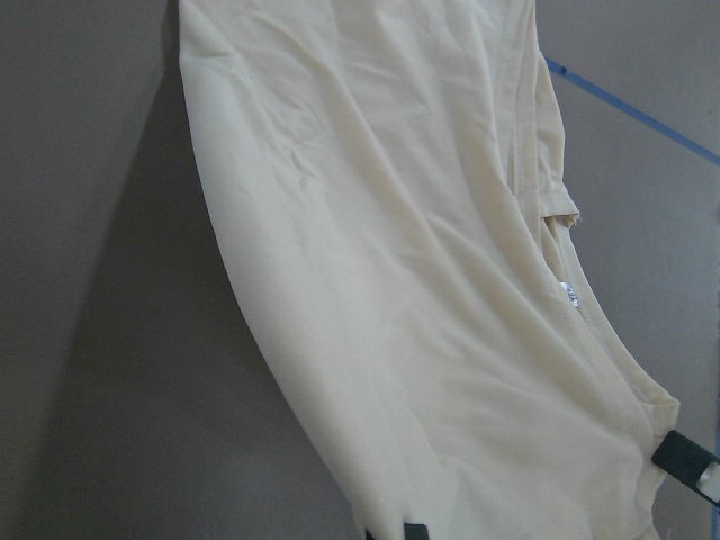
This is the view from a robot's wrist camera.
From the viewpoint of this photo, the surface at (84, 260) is 25.5 cm away.
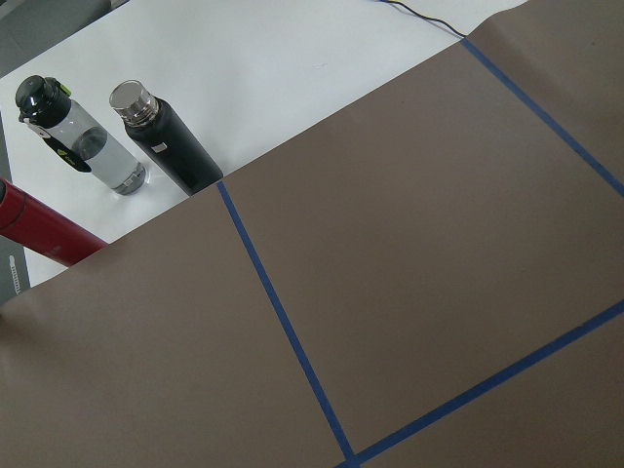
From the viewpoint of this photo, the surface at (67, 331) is 60.7 cm away.
